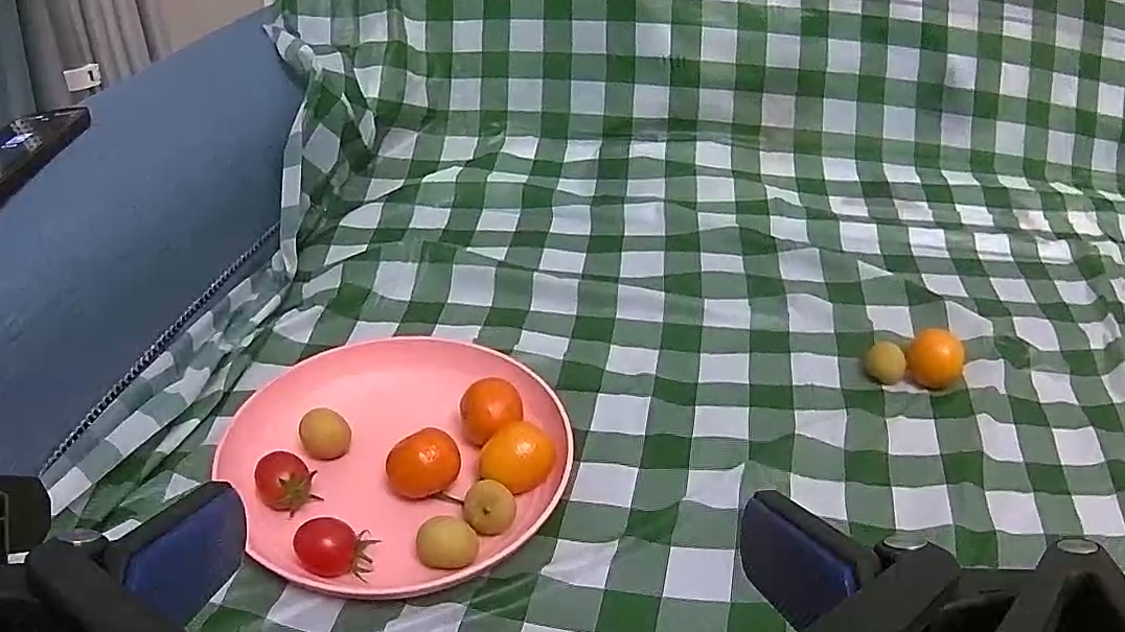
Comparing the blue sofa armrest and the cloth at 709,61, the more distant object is the cloth.
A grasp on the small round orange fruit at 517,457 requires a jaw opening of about 3.6 centimetres.
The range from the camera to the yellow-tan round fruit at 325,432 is 43.1 centimetres.
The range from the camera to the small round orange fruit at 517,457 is 40.0 centimetres.
